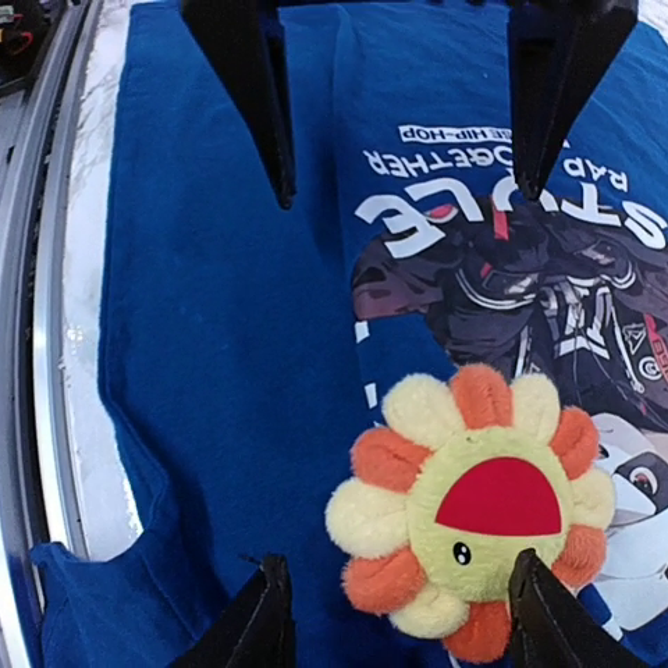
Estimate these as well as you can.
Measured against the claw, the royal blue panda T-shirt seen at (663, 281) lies right.
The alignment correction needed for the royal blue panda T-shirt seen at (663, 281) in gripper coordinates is 0.123 meters to the right and 0.027 meters up.
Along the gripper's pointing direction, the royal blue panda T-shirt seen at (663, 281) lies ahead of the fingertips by 0.122 meters.
